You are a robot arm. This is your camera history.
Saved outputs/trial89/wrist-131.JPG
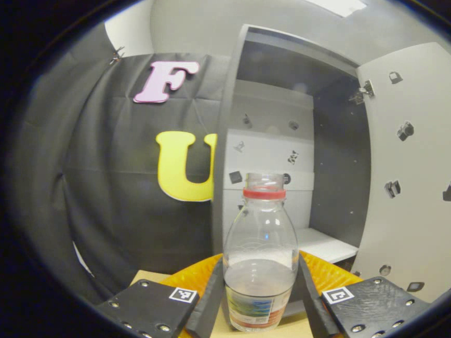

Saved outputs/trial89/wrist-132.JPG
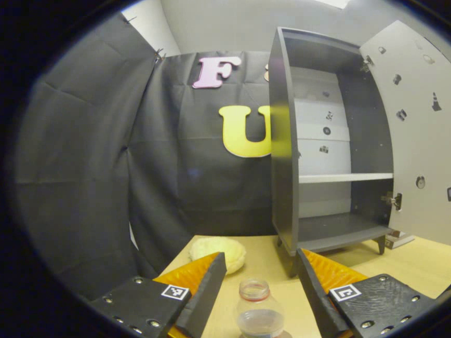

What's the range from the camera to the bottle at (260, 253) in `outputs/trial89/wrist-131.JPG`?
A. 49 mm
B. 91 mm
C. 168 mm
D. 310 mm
B
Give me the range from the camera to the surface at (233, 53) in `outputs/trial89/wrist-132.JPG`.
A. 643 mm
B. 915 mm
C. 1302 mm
B
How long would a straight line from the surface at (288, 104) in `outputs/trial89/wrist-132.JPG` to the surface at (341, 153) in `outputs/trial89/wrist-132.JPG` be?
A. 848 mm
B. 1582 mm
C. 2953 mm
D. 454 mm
D
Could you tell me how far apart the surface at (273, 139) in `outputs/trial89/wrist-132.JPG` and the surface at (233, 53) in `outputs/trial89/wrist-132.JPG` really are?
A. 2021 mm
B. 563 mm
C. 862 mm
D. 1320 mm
C
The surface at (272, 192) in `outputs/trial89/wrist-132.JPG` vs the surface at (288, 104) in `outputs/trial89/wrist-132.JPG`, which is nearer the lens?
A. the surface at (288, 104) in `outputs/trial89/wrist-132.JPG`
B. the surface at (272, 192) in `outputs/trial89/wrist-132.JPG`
A
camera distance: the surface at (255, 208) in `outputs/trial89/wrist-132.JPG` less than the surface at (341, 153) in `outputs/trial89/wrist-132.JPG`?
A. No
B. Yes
A
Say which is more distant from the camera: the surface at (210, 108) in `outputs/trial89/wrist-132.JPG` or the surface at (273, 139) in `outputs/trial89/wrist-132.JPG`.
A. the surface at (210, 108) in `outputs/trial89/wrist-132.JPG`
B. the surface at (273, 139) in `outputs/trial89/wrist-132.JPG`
A
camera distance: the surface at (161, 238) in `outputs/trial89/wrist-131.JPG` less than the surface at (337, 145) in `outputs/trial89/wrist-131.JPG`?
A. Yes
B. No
B
